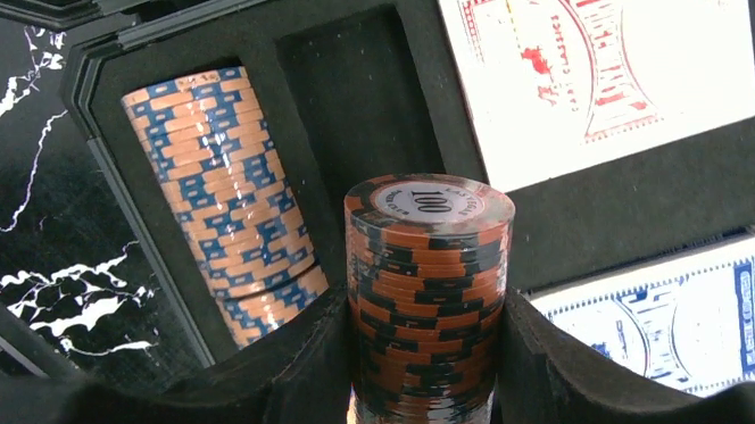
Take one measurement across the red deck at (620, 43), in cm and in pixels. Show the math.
Actual size ≈ 9.0 cm
Endpoints: (464, 91), (747, 6)
Size in the image = √((747 - 464)² + (91 - 6)²) = 295 px
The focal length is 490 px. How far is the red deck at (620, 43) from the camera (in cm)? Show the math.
Distance = focal length · actual size / size in the image = 490 · 9.0 / 295 = 14.9 cm
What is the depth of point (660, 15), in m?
0.147
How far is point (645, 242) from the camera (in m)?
0.173
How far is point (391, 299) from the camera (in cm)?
10.5
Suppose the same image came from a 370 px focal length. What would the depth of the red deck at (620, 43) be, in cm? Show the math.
Distance = focal length · actual size / size in the image = 370 · 9.0 / 295 = 11.3 cm
